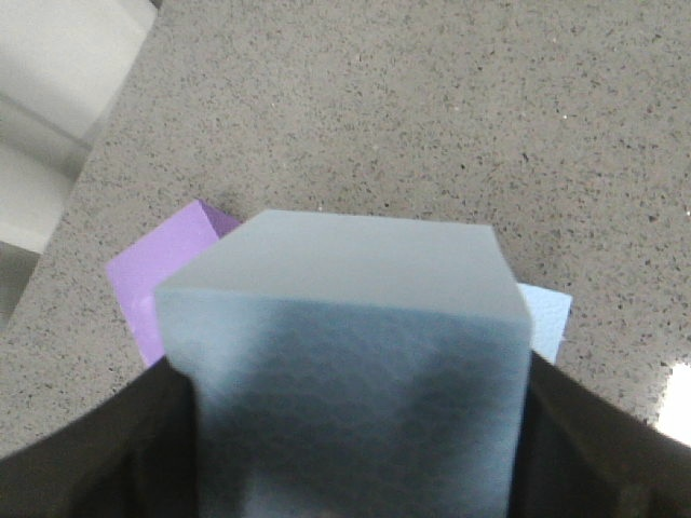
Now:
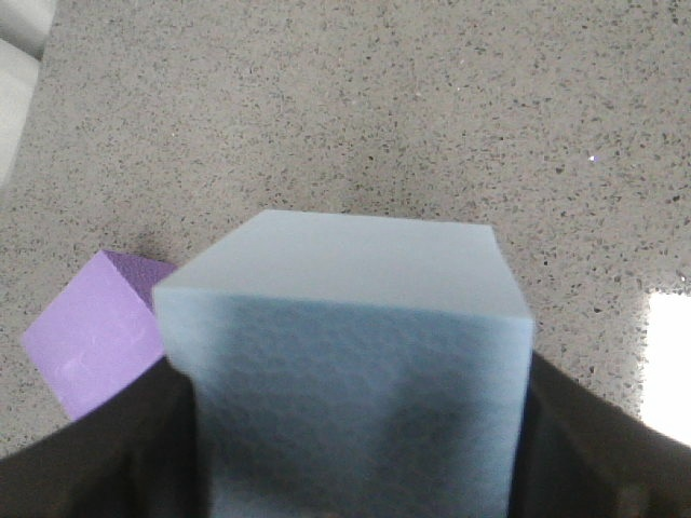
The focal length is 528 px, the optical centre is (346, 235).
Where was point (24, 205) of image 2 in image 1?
[118, 142]
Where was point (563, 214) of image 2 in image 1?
[647, 261]
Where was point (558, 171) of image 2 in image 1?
[651, 218]
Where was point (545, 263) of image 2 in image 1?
[619, 306]
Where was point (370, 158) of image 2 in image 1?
[462, 166]
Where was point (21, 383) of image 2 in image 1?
[84, 307]
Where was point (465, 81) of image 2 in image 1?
[574, 111]
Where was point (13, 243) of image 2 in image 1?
[101, 175]
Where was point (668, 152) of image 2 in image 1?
out of view
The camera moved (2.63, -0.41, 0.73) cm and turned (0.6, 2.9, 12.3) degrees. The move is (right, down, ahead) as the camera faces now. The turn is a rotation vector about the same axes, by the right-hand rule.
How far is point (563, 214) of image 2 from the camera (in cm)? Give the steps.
Same point in image 1: (647, 261)
Lens distortion: small
Without the rotation = (647, 261) rotated by (-0.6, -2.9, -12.3) degrees = (612, 206)
Shift in x = 612 − 563 = 49 px
Pixels from centre = 612 − 346 = 266 px
Depth = (focal length × move right − pixels from centre × move ahead) ÷ shift = (528 × 2.63 − 266 × 0.73) ÷ 49 = (1388.64 − 194.18) ÷ 49 = 1194.46 ÷ 49 = 24.4 cm
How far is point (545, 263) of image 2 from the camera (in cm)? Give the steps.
Same point in image 1: (619, 306)
Lens distortion: small
Without the rotation = (619, 306) rotated by (-0.6, -2.9, -12.3) degrees = (595, 254)
Shift in x = 595 − 545 = 50 px
Pixels from centre = 595 − 346 = 249 px
Depth = (focal length × move right − pixels from centre × move ahead) ÷ shift = (528 × 2.63 − 249 × 0.73) ÷ 50 = (1388.64 − 181.77) ÷ 50 = 1206.87 ÷ 50 = 24.1 cm
